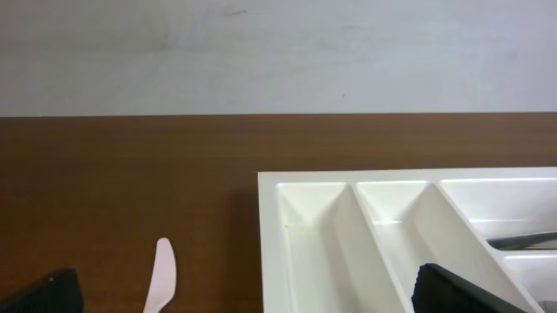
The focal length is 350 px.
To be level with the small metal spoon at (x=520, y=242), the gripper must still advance 0.202 m.
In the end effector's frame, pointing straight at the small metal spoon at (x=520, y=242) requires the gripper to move down.
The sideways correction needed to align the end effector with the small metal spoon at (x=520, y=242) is 0.266 m to the right.
